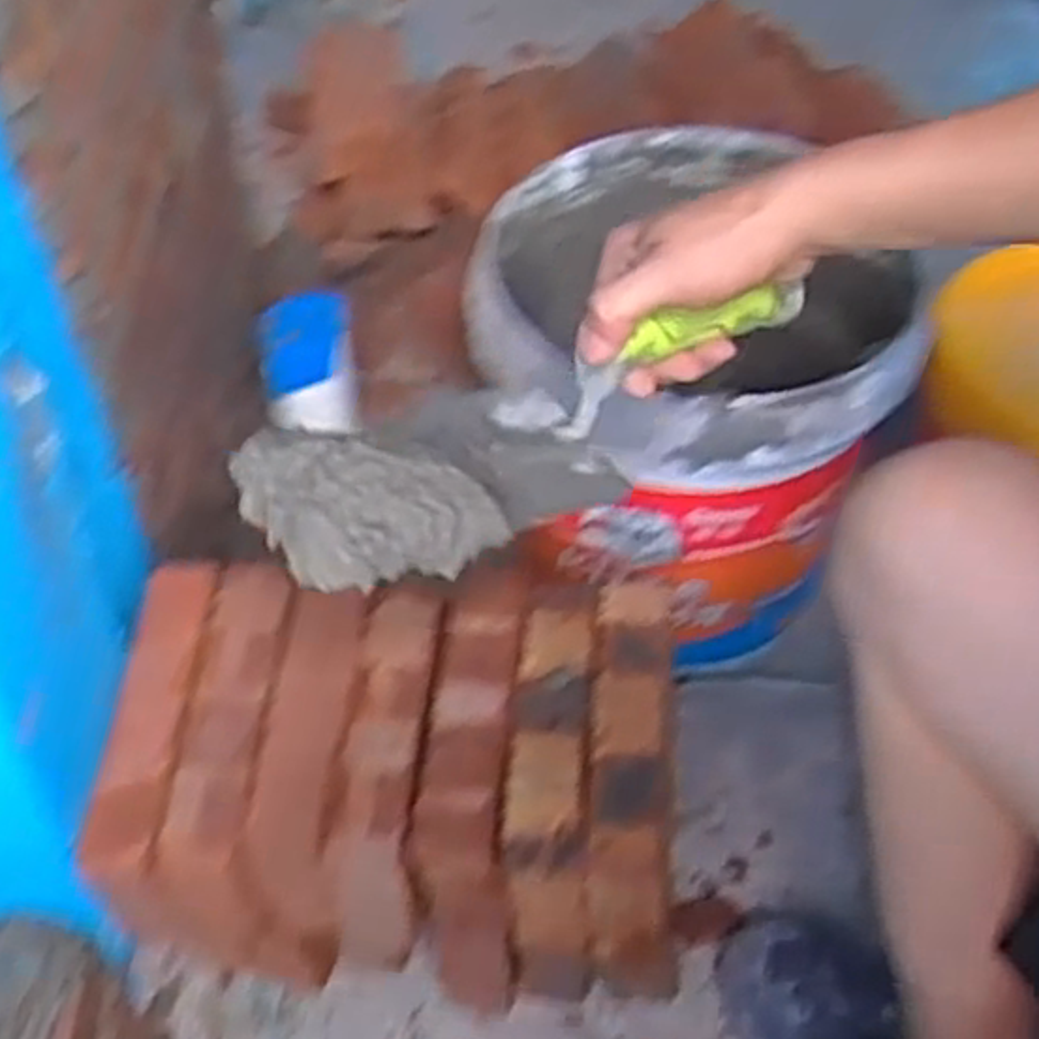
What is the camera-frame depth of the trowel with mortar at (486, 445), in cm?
64.7
